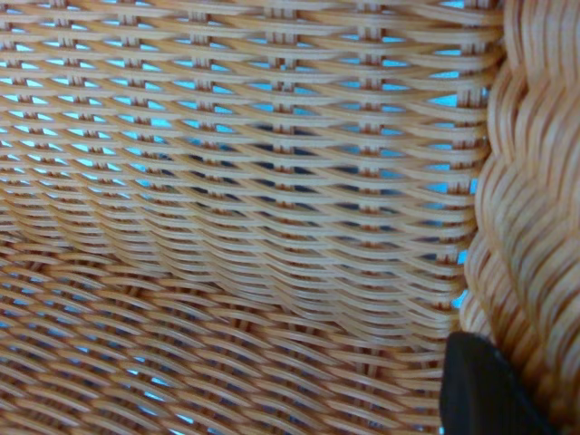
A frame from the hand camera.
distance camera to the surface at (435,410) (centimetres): 19.0
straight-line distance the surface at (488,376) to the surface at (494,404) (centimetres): 0.8
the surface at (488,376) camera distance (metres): 0.101
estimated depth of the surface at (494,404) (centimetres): 9.3
